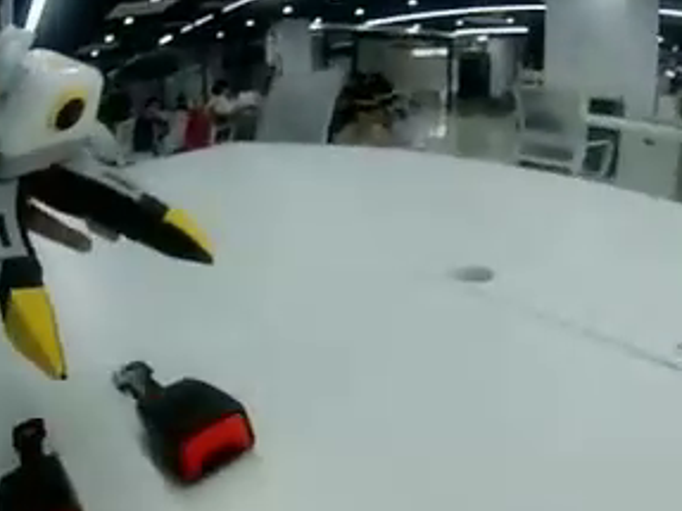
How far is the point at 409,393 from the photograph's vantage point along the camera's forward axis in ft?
1.01

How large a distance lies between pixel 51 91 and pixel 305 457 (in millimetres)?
257

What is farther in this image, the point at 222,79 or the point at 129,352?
the point at 222,79

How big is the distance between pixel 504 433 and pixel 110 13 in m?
6.71

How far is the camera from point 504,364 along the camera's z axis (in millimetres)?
331

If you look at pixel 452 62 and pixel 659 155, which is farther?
pixel 452 62

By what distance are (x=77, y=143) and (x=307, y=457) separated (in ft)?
0.78

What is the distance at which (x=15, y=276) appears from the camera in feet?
0.73

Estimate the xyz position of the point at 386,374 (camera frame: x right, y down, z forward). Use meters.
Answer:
(0.030, 0.080, 0.333)

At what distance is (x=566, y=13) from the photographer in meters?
3.93

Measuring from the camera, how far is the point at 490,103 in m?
5.30

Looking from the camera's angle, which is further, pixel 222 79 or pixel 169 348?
pixel 222 79

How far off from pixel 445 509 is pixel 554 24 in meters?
4.82

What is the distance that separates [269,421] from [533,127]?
262.8 cm

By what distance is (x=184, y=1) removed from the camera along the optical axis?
5.52 meters

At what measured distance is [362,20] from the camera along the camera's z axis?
227.09 inches

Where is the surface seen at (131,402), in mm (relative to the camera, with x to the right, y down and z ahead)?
(-152, 97, 327)

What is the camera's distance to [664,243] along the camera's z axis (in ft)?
1.95

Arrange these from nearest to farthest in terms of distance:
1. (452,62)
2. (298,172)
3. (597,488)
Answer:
(597,488) → (298,172) → (452,62)

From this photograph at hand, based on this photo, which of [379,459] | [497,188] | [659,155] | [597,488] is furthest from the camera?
[659,155]

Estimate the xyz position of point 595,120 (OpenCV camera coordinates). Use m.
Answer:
(1.378, -0.836, 2.518)

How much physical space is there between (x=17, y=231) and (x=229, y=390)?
0.18 m

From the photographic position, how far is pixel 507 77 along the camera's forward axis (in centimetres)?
521.9
